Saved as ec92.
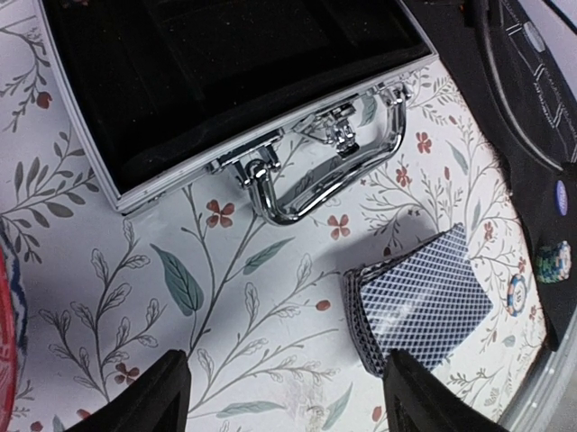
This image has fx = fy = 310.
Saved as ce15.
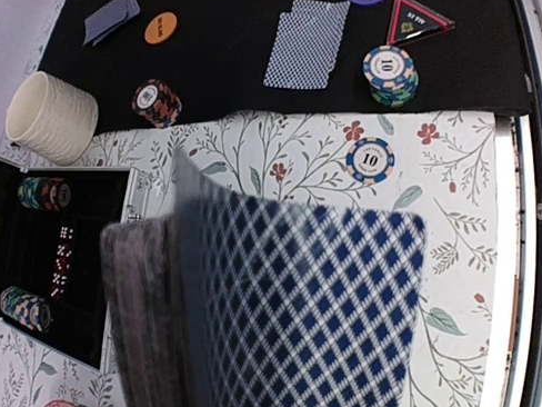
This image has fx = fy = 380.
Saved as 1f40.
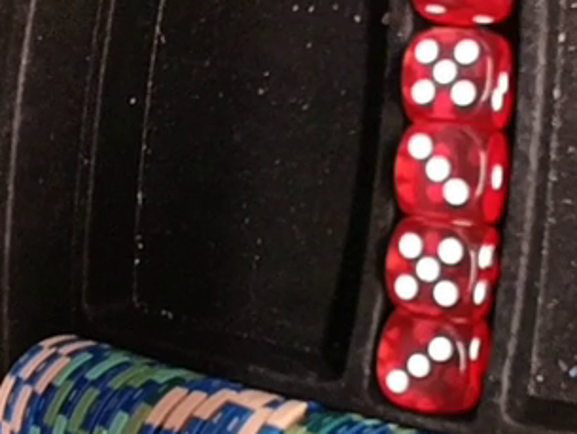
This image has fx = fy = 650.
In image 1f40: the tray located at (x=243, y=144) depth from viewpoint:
13.8 cm.
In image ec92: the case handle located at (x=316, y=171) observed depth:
15.9 cm.
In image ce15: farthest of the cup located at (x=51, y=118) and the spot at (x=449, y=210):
The cup located at (x=51, y=118).
